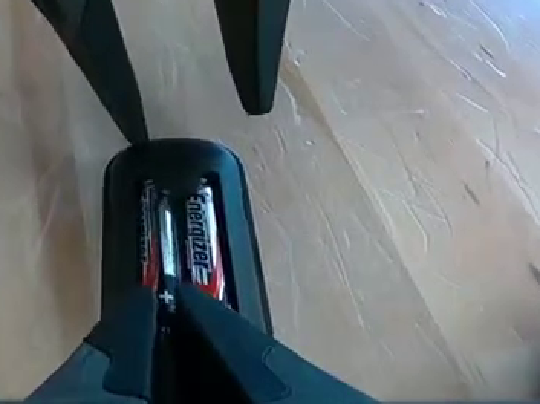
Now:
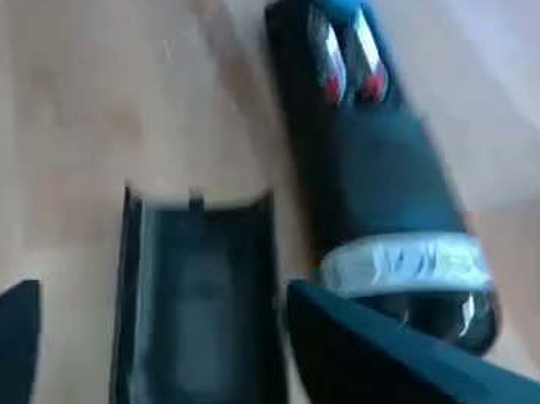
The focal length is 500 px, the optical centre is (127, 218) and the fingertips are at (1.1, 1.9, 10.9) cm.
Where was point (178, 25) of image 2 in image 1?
[10, 192]
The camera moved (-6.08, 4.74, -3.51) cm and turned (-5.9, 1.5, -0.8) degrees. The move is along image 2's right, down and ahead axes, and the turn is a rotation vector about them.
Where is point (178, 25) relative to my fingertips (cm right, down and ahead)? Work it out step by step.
Same point in image 1: (10, 192)
Lens distortion: small
Corrected for the turn = (10, 192) rotated by (5.9, -1.5, 0.8) degrees = (-5, 138)
Parallax in x = -5 - 178 = -183 px
Pixels from centre = -5 - 127 = -132 px
Depth = (focal length * move right - pixels from centre * move ahead) / parallax = (500 * (-6.08) - (-132) * (-3.51)) / (-183) = (-3040 - 463.32) / (-183) = -3503.32 / (-183) = 19.1 cm
Right of the camera = (x - centre x) * depth / focal length = (178 - 127) * 19.1 / 500 = 1.9 cm
Down from the camera = (y - centre y) * depth / focal length = (25 - 218) * 19.1 / 500 = -7.4 cm
Offset = (right, down, depth) - fingertips = (1.9, -7.4, 19.1) - (1.1, 1.9, 10.9) = (0.8, -9.3, 8.2) cm
Between the fingers? no
